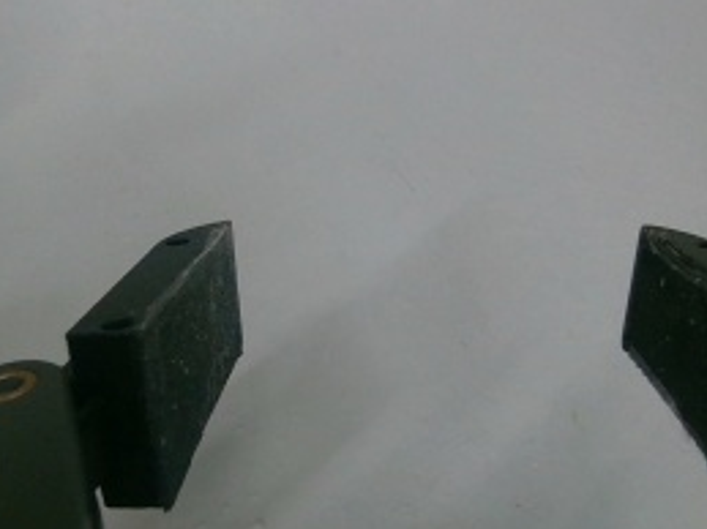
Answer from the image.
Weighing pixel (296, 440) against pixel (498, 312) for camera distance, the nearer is pixel (296, 440).
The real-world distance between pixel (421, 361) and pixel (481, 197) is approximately 53 millimetres.
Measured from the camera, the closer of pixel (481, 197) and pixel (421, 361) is pixel (421, 361).
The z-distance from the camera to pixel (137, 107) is 164 millimetres.
